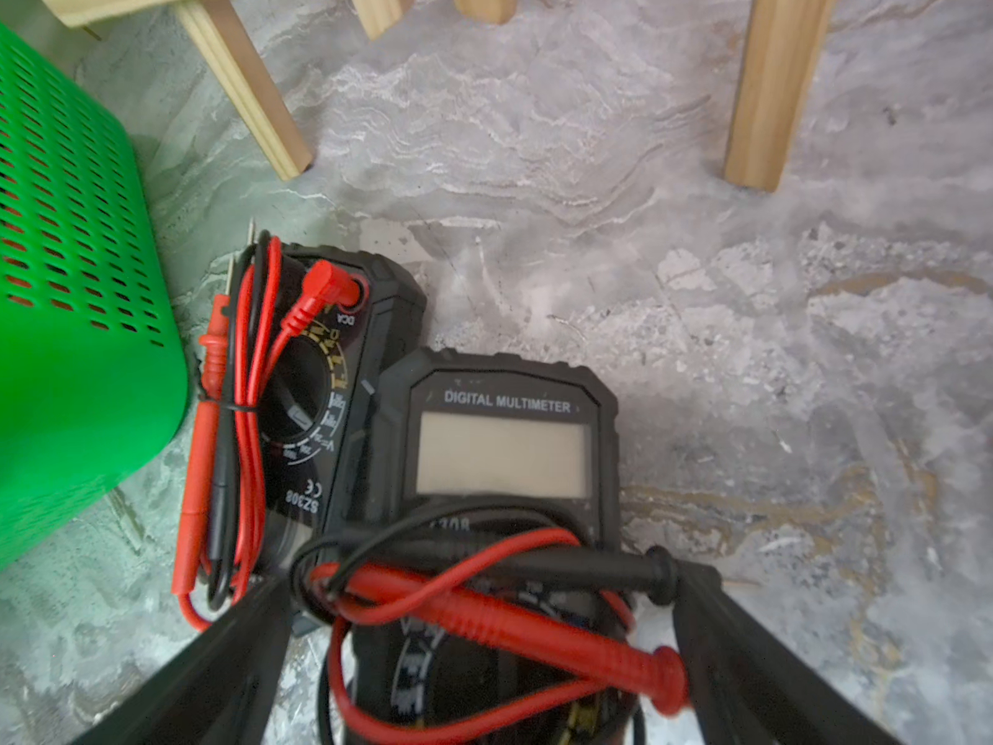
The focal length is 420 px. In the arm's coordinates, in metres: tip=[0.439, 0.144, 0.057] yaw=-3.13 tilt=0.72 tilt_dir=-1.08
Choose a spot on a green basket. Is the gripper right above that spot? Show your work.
Green basket: at (48, 347)
Where the gripper would land: (489, 605)
Error right in the picture ~ -0.153 m
Error up in the picture ~ 0.062 m
Picture right, in the arm's axes = (cos(yaw), sin(yaw)) = (cos(-3.13), sin(-3.13)) = (-1.000, -0.012)
Picture up, in the arm's axes = (-sin(yaw), cos(yaw)) = (0.012, -1.000)
Move = error right * picture right + error up * picture up = -0.153 * (-1.000, -0.012) + 0.062 * (0.012, -1.000) = (0.154, -0.060) m
Goal = tip + move = (0.439, 0.144) + (0.154, -0.060) = (0.593, 0.084) m
Length of the move = sqrt(0.154**2 + (-0.060)**2) = 0.165 m
Lined up (within 0.02 m)? 0.165 >= 0.02, so no
